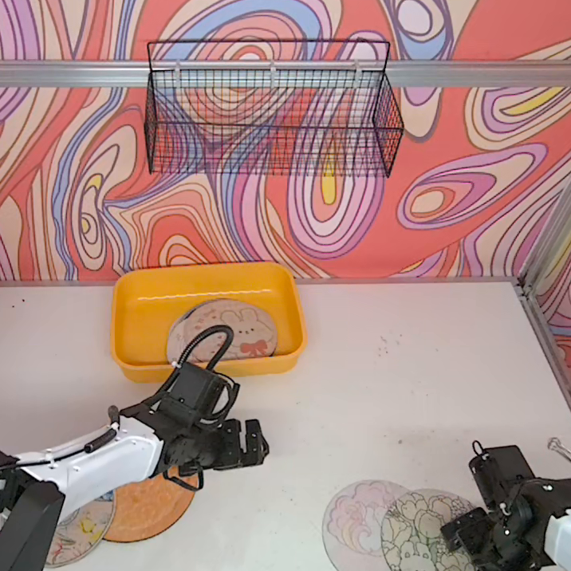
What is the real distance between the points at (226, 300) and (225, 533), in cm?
48.2
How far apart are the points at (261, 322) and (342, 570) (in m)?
0.479
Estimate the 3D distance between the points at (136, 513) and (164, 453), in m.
0.292
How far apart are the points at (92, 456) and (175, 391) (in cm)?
19.1
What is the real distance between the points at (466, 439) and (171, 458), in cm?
57.1
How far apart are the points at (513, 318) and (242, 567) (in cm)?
74.5
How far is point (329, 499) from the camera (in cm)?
92.9
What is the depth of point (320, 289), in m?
1.253
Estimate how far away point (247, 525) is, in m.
0.902
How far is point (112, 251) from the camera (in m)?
1.209
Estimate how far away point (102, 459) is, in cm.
56.8
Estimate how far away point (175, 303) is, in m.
1.193
